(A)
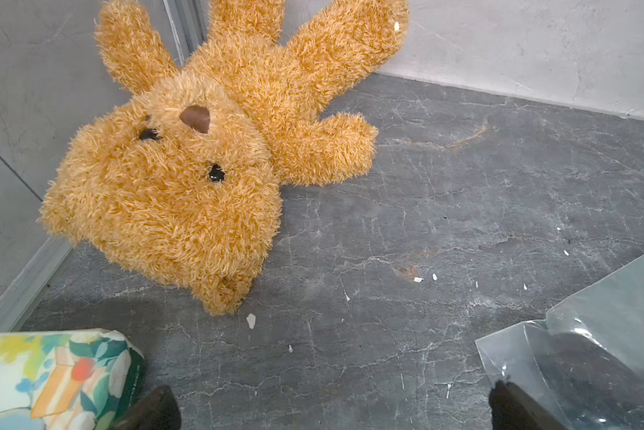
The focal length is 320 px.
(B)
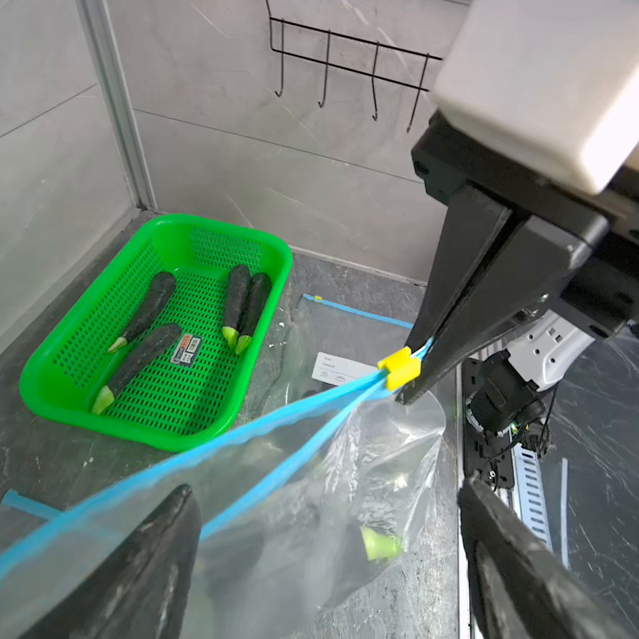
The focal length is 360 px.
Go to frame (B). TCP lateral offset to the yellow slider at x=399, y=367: Right 2.6 cm
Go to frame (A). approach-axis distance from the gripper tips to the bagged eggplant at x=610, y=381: 8.5 cm
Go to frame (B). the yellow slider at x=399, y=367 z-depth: 13.0 cm
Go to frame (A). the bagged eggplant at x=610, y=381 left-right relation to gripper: Right
